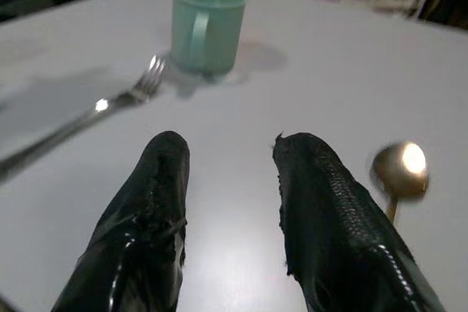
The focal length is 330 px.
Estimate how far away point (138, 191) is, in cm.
6.8
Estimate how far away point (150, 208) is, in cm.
6.4
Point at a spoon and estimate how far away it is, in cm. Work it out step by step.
Position in the image: (401, 167)
Edges: (390, 144), (412, 201)
Apparent size = √((412 - 390)² + (201 - 144)²) = 61 px
Actual size ≈ 5.1 cm
Distance = focal length · actual size / apparent size = 330 · 5.1 / 61 = 27.6 cm
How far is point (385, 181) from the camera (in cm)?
26.3
